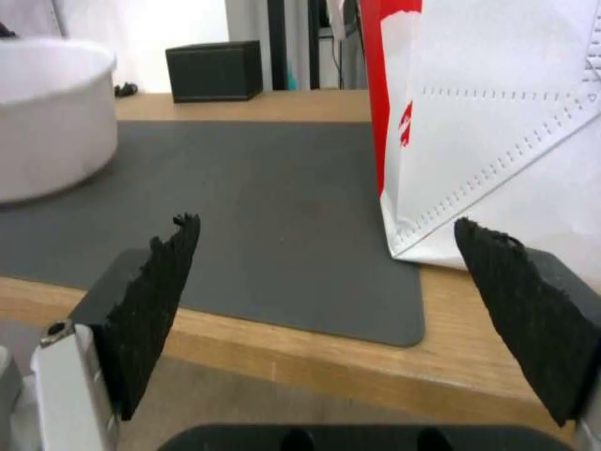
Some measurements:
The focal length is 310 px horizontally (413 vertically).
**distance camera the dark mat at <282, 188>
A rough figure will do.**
Approx. 362 mm.

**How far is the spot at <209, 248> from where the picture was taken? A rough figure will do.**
Approx. 282 mm.

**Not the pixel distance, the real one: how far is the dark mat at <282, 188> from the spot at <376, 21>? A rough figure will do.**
Approx. 176 mm.

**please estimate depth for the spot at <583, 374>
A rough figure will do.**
Approx. 74 mm.

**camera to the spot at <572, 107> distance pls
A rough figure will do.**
Approx. 171 mm.

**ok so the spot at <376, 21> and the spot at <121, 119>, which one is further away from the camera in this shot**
The spot at <121, 119>.

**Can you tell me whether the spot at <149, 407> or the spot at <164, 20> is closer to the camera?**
The spot at <164, 20>.

